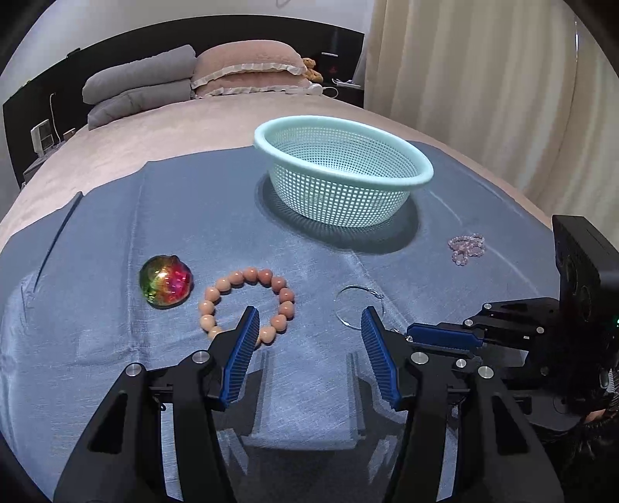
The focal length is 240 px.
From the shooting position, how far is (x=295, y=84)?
107.0 cm

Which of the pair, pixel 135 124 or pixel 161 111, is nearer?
pixel 135 124

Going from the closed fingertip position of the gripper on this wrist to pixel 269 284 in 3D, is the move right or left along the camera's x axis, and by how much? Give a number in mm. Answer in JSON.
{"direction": "left", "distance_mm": 32}

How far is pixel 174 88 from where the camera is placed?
0.81m

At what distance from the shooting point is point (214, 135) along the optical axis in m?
0.43

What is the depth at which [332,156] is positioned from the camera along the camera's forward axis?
1.079ft

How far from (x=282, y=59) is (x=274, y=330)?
1376 millimetres

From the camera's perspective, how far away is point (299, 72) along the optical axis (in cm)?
103.0

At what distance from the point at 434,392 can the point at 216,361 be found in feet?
0.25

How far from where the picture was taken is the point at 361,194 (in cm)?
19.2

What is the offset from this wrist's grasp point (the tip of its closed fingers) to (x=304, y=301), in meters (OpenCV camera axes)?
(-0.004, 0.001, 0.051)

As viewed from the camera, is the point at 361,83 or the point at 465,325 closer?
the point at 465,325

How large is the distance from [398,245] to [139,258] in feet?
0.87

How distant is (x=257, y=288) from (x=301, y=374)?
0.249 ft

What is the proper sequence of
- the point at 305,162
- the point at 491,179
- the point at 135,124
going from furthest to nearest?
the point at 135,124, the point at 491,179, the point at 305,162

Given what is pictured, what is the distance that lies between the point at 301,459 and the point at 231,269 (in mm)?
154

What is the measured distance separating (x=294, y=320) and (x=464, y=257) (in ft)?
0.71

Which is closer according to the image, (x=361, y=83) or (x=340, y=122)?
(x=340, y=122)

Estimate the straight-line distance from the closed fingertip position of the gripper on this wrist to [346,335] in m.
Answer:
0.05

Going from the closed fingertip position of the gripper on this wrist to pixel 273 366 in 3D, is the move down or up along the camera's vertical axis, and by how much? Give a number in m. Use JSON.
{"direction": "down", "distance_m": 0.038}

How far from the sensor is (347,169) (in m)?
0.33

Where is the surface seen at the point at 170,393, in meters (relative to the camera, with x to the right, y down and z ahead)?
(-0.048, 0.048, 0.061)

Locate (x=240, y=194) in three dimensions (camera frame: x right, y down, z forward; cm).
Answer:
(-8.3, -7.3, 27.1)

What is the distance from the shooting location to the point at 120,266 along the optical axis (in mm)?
175

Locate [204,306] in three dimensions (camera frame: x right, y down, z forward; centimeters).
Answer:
(-7.5, 3.7, 15.7)

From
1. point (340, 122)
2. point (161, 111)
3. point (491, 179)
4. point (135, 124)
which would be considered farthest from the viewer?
point (161, 111)

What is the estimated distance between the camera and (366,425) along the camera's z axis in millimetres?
118
